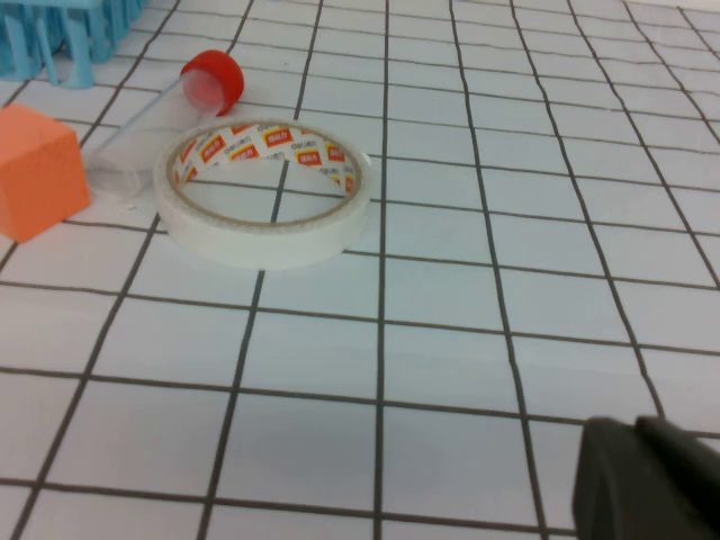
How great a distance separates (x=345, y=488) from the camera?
0.206m

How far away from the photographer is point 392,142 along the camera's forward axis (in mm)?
359

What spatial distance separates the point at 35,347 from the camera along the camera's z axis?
23.1 cm

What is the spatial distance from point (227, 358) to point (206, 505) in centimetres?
5.5

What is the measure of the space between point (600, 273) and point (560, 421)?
0.088 m

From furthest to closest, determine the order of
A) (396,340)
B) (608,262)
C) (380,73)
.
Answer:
(380,73) → (608,262) → (396,340)

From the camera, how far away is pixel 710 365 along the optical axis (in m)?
0.263

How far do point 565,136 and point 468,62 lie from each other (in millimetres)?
96

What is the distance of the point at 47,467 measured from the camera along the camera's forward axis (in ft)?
0.652

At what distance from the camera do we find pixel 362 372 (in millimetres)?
240

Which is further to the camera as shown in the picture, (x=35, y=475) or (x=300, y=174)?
(x=300, y=174)

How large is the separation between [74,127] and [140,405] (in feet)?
0.588

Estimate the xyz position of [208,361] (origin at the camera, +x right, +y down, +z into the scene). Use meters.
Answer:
(-0.049, 0.029, 0.235)

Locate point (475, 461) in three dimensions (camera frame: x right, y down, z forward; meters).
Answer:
(0.040, 0.059, 0.219)

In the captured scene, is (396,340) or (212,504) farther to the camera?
(396,340)

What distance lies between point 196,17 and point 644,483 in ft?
1.425

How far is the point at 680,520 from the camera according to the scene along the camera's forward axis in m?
0.081

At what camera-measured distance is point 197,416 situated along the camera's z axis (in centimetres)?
21.8

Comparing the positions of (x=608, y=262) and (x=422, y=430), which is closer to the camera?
(x=422, y=430)

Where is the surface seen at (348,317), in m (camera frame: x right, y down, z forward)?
(-0.001, 0.015, 0.259)

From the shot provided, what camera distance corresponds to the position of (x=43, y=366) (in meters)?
0.225

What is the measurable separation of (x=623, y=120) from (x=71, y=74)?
1.029 ft

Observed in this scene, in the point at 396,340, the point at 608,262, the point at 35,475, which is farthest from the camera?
the point at 608,262
